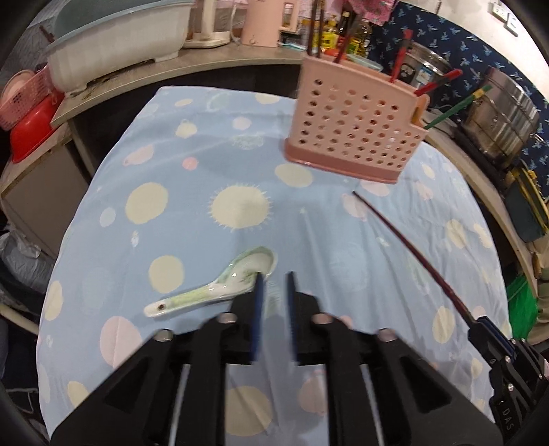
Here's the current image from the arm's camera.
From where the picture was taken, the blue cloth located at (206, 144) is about 26.9cm away.
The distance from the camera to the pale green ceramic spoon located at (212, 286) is 17.0cm.
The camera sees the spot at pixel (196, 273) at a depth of 17.5cm.
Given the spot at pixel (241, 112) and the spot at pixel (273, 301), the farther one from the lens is the spot at pixel (241, 112).
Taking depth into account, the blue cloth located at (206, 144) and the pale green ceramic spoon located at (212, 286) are 19.7cm apart.
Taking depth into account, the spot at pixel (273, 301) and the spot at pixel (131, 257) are 14.1cm apart.
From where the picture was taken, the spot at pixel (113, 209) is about 19.1cm away.
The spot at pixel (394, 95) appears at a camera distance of 17.6cm.
